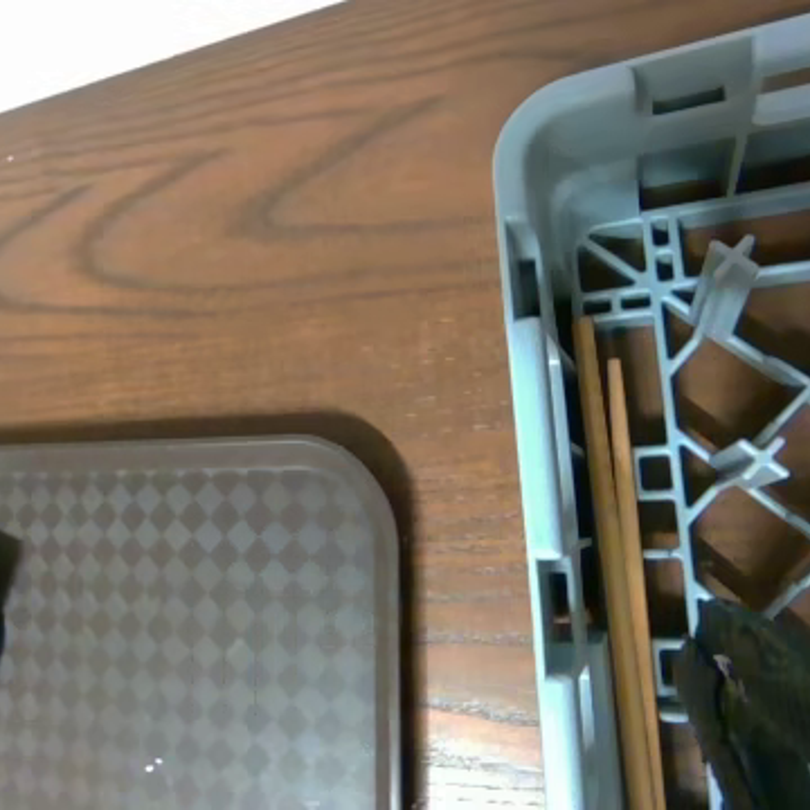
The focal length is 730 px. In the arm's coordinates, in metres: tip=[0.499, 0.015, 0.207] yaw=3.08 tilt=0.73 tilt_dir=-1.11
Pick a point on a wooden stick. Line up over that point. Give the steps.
Wooden stick: pixel (626, 498)
Spot straight below the gripper: (537, 583)
Offset right in the image ≈ 0.035 m
Offset up in the image ≈ 0.032 m
Image right, in the arm's axes = (cos(yaw), sin(yaw)) = (cos(3.08), sin(3.08)) = (-0.998, 0.062)
Image up, in the arm's axes = (-sin(yaw), cos(yaw)) = (-0.062, -0.998)
Move = offset right × image right + offset up × image up = 0.035 × (-0.998, 0.062) + 0.032 × (-0.062, -0.998) = (-0.037, -0.030) m
New position = tip + move = (0.499, 0.015) + (-0.037, -0.030) = (0.462, -0.015) m
Distance to move = √((-0.037)² + (-0.030)²) = 0.048 m
Already lined up (within 0.02 m)? 0.048 ≥ 0.02, so no
